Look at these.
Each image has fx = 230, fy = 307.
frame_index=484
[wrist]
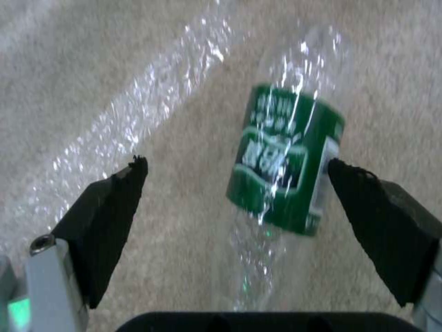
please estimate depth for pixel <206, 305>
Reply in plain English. 16.2 centimeters.
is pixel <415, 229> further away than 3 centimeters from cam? yes
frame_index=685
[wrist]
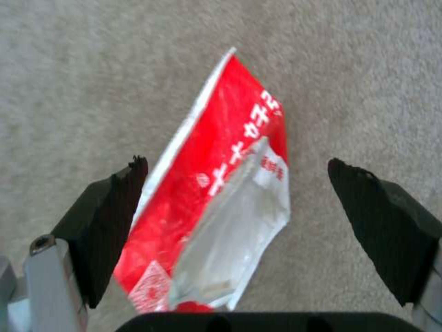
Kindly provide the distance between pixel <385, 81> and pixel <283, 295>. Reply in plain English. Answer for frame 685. Around 15.4 centimeters, point to point.
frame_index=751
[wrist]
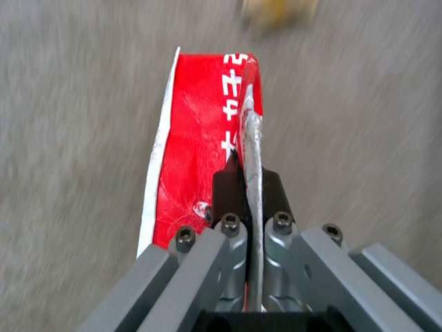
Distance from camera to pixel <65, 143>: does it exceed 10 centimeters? yes
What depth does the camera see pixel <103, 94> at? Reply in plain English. Close to 21.7 centimeters.
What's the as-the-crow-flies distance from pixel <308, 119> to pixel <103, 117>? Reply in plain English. 20.5 centimeters or so.
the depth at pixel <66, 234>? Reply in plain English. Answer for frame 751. It's about 19.3 centimeters away.
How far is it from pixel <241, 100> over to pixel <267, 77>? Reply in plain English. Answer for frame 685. Around 3.1 centimeters.
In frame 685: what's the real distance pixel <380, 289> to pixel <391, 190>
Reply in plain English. It's about 11.8 centimeters.
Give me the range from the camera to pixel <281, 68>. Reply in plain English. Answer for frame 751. Somewhere near 24.2 centimeters.
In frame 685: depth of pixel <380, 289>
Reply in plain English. Looks like 17.1 centimeters.
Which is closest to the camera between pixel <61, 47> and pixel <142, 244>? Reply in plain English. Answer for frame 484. Pretty sure it's pixel <142, 244>.
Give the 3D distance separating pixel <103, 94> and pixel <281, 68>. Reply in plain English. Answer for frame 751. About 18.3 centimeters.
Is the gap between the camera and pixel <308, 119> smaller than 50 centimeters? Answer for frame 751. yes
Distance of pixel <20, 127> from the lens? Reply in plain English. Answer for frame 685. Depth: 18.3 centimeters.
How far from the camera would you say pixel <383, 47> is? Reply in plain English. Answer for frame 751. I'd estimate 26.0 centimeters.
